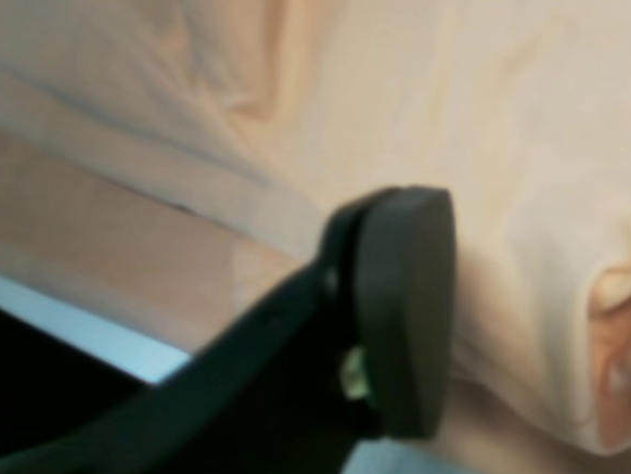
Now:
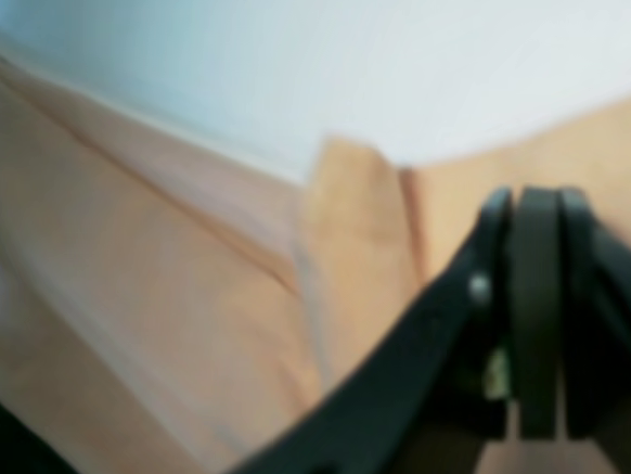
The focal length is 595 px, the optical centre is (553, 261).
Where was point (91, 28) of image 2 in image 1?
out of view
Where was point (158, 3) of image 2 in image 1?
out of view
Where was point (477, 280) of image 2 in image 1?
on the gripper
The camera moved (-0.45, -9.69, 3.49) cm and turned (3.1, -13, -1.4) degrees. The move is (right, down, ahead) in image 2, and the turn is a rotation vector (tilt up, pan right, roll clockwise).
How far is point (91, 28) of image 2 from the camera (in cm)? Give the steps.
Same point in image 1: out of view, so can't triangulate
Depth ~ 26.3 cm
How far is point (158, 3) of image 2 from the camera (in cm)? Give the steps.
Same point in image 1: out of view, so can't triangulate
Depth ~ 23.9 cm
